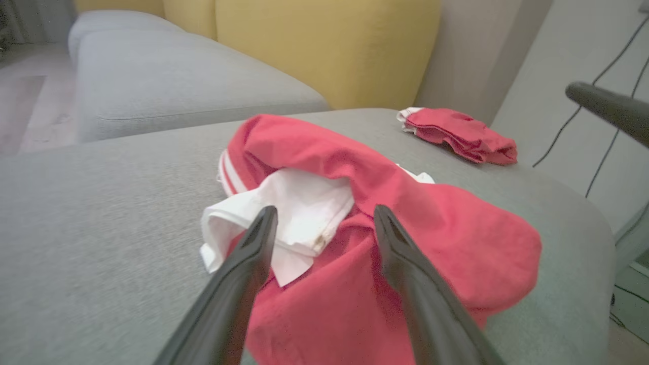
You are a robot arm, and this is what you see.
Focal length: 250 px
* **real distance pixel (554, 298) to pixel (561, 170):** 83.0cm.
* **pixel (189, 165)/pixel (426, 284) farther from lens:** Pixel (189, 165).
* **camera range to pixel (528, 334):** 17.2cm.
